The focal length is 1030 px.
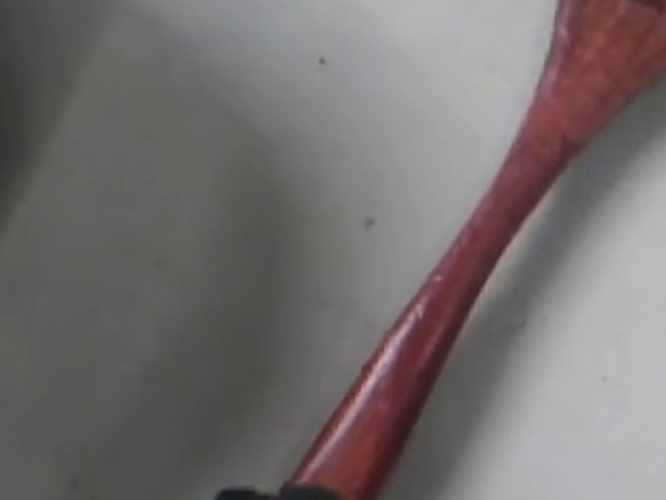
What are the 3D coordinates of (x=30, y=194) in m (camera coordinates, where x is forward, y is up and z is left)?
(0.183, 0.010, 0.054)

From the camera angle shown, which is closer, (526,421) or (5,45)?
(526,421)

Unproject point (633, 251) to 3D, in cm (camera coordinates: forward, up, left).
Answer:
(16.8, 0.0, -4.8)

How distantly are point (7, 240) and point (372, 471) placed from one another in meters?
0.08

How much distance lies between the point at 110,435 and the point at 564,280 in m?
0.08

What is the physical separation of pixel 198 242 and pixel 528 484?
67 mm

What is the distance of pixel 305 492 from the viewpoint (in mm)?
113

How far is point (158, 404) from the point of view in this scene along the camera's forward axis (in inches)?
6.84

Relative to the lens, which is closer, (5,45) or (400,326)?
(400,326)

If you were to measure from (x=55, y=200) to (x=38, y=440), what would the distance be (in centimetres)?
4.2

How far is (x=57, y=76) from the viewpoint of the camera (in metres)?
0.19

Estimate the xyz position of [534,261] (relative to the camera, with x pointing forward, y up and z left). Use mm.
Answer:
(169, -2, -33)

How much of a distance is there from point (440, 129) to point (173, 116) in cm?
4.7

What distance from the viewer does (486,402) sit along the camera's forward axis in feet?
0.55

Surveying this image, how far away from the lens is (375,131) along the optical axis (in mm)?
176

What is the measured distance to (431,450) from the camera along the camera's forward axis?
0.17m

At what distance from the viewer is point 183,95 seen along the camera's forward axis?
182 mm

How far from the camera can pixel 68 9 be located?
188 mm

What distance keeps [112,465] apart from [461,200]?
0.07 m

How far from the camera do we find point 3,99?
0.19 metres
